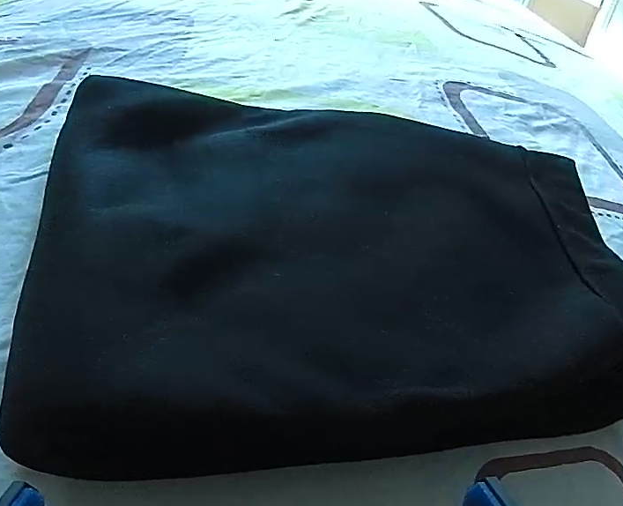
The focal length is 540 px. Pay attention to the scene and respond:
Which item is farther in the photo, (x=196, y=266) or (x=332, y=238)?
(x=332, y=238)

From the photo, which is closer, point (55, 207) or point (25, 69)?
point (55, 207)

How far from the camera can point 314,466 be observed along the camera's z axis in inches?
7.27

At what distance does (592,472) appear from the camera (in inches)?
8.47

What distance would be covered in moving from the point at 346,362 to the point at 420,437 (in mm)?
41

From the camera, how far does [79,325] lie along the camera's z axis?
6.17 inches

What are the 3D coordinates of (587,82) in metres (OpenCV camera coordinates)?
(0.482, -0.311, 0.834)

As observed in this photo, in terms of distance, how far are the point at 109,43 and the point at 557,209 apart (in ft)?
1.302

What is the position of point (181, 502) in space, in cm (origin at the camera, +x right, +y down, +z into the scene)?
(-4.2, 8.1, 16.1)

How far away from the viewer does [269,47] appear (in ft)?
1.705

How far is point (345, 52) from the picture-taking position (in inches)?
22.16

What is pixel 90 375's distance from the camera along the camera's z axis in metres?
0.144

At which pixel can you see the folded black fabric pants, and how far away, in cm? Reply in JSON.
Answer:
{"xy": [309, 286], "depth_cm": 19.7}

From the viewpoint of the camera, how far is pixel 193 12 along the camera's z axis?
56.8 centimetres

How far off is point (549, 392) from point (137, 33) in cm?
47.6

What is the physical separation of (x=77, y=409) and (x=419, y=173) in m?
0.199

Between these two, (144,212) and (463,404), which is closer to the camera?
(463,404)

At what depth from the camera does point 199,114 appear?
283mm
